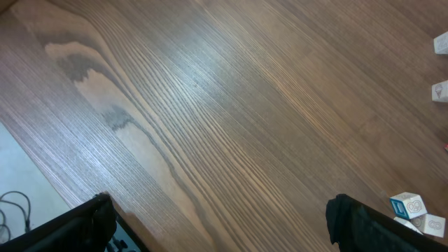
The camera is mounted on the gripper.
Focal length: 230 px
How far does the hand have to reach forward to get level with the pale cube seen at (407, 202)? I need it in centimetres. 19.9 centimetres
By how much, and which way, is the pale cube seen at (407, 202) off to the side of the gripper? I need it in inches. right 11.5 inches
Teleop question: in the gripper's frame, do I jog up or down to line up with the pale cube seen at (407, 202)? down
